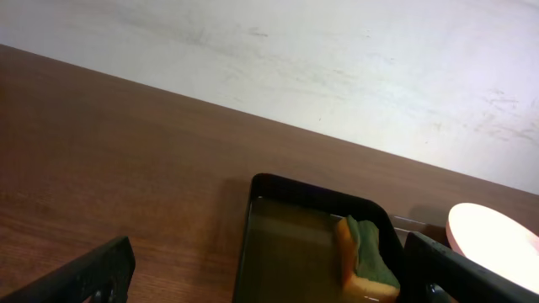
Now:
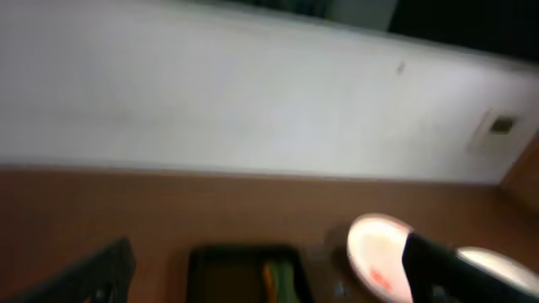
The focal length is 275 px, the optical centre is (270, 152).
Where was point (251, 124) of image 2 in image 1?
[335, 71]
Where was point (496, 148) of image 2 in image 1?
out of view
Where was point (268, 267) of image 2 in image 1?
[346, 219]
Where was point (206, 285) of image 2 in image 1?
[266, 221]
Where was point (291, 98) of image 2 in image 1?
[391, 45]
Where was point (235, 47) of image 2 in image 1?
out of view
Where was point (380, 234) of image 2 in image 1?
[484, 226]
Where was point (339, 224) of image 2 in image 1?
[424, 206]
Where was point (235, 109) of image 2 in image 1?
[322, 48]
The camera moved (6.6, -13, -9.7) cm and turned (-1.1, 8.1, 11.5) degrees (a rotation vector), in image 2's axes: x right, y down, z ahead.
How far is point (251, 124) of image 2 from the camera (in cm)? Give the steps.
In image 1: (335, 71)
Lens distortion: small
Without the rotation = (335, 71) rotated by (1.1, -8.1, -11.5) degrees = (278, 59)
Shift in y = 59 − 124 = -65 px
Pixels from centre = 59 − 152 = -93 px
Depth = (focal length × move down − pixels from centre × move ahead) / shift = (275 × (-13) − (-93) × (-9.7)) / (-65) = (-3575 − 902.1) / (-65) = -4477.1 / (-65) = 68.9 cm
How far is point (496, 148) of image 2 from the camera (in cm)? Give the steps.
In image 1: out of view, so can't triangulate
Depth ≈ 87.9 cm
